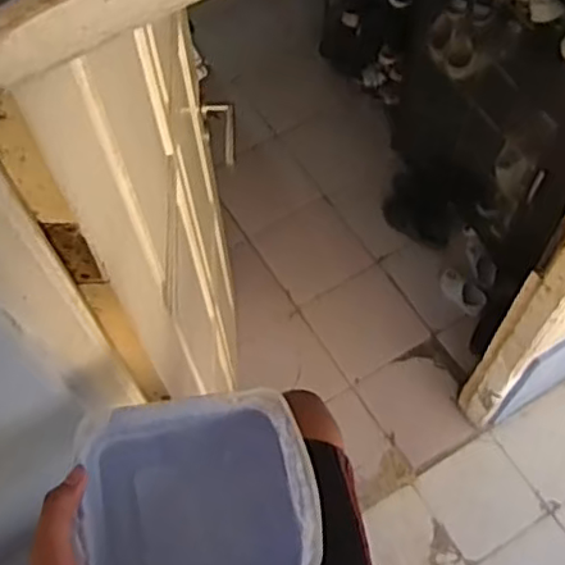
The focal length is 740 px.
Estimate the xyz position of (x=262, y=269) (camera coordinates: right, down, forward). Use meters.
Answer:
(-0.068, -0.040, 2.512)

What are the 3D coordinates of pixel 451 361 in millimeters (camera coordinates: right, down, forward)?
(550, 260, 2406)

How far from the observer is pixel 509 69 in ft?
7.14

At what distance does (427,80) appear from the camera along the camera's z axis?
2617 mm

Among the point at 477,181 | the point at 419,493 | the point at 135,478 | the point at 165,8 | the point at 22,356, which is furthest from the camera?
the point at 477,181

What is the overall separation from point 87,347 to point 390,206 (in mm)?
2335

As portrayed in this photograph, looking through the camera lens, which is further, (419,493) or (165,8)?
(419,493)

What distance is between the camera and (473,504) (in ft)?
7.20

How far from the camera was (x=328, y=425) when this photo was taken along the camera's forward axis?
35.44 inches

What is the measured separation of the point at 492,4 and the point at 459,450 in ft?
4.23

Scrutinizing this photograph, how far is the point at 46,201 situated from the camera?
0.58m

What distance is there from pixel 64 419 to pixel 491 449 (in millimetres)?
1893

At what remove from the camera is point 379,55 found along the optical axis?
2755mm

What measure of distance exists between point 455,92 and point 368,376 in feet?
3.22

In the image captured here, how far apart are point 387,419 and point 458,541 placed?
1.369 feet

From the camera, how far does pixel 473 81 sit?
2270mm

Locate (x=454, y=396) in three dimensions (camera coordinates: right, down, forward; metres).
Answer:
(0.547, 0.365, 2.347)

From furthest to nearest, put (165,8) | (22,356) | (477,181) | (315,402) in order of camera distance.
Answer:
(477,181) > (315,402) > (22,356) > (165,8)

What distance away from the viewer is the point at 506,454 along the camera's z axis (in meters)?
2.25

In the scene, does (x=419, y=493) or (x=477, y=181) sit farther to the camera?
(x=477, y=181)

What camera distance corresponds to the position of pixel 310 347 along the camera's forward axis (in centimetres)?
244.2

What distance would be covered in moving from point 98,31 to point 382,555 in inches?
79.26

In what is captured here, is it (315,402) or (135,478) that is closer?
(135,478)
